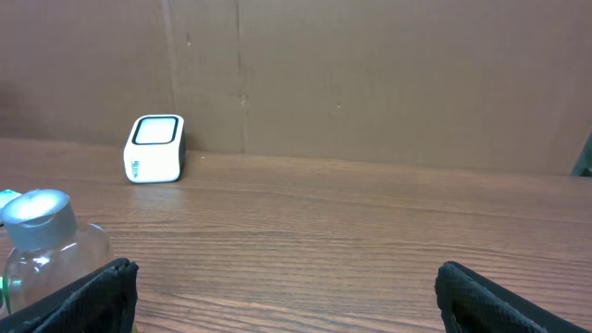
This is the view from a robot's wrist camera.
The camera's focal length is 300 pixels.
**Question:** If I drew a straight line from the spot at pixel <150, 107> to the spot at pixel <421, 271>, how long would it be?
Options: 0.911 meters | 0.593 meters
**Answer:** 0.593 meters

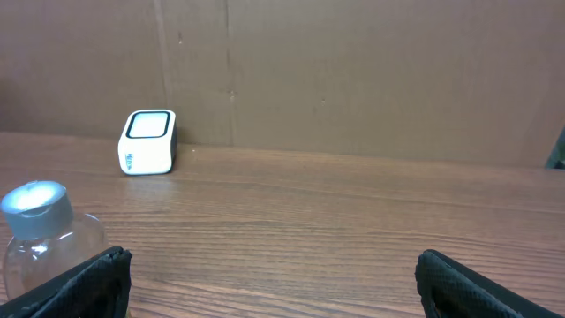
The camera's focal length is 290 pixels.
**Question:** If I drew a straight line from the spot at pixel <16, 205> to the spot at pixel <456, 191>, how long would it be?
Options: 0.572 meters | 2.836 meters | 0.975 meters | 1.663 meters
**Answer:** 0.572 meters

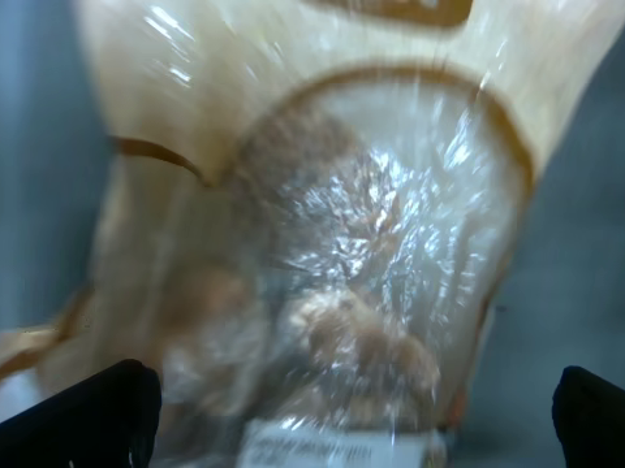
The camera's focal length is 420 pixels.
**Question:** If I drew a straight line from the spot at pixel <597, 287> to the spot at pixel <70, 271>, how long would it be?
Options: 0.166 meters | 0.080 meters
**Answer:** 0.166 meters

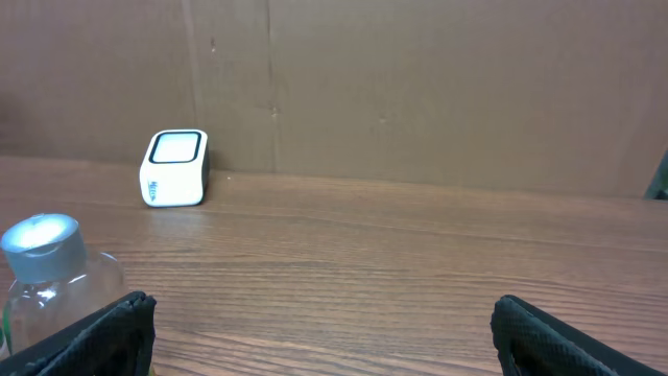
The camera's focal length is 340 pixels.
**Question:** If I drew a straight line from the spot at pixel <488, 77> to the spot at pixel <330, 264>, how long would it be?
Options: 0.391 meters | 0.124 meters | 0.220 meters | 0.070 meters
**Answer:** 0.391 meters

